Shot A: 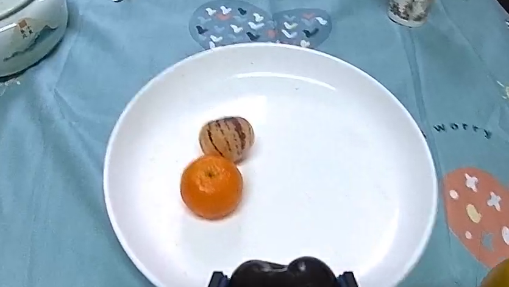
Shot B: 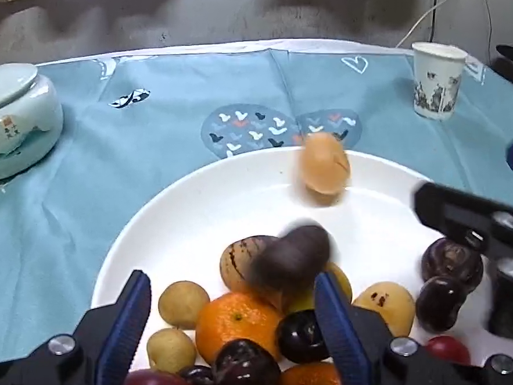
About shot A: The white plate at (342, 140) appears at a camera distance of 32.7 centimetres.
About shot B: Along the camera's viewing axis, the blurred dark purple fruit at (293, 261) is 15.8 centimetres out.
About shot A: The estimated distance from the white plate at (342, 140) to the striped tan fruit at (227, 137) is 11.0 centimetres.
